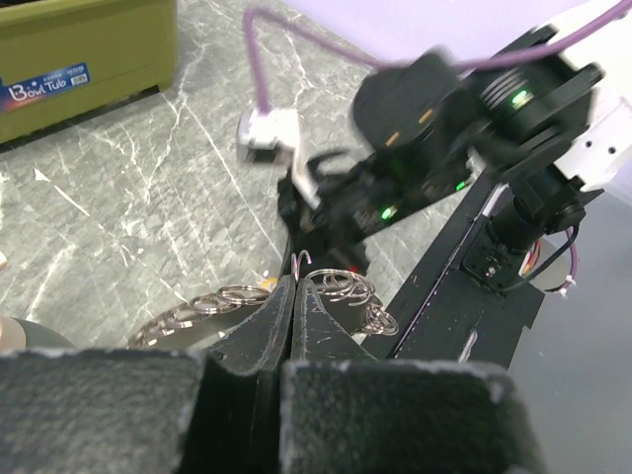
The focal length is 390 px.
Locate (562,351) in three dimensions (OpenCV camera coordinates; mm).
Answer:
(305, 137, 470)

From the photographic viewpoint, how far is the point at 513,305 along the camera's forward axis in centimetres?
49.2

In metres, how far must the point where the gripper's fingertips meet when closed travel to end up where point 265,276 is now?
0.304

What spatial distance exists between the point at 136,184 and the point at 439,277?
1.323ft

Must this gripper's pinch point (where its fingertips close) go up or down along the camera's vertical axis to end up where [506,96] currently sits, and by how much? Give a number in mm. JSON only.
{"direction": "up", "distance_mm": 113}

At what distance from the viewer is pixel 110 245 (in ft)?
1.406

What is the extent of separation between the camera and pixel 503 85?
257 mm

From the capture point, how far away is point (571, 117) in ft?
0.822

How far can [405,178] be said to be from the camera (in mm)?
273

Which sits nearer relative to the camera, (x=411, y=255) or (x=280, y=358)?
(x=280, y=358)

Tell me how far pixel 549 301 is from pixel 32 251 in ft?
2.050

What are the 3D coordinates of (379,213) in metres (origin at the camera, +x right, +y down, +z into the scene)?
(0.050, -0.020, 0.301)

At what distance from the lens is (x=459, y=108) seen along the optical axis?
0.745 feet

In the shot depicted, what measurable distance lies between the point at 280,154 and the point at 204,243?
0.717ft

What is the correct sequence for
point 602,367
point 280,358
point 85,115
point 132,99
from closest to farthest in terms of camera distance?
point 280,358
point 602,367
point 85,115
point 132,99

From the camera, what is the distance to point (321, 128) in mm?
611

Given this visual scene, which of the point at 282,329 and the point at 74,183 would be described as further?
the point at 74,183

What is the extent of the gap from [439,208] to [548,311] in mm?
196

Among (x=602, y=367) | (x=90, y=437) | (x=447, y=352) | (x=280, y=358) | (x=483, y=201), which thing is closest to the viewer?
(x=90, y=437)

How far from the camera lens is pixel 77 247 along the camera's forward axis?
420 mm

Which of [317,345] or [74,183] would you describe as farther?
[74,183]

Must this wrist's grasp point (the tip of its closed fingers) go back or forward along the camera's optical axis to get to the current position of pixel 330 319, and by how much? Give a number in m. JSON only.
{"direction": "back", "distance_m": 0.049}

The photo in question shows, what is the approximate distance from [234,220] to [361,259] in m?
0.213

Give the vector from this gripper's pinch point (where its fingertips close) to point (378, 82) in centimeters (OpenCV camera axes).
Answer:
(4.5, -11.3, 8.4)

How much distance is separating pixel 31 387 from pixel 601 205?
31.58 inches

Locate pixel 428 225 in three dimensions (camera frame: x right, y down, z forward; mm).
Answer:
(160, -19, 545)

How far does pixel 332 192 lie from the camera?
1.014 feet
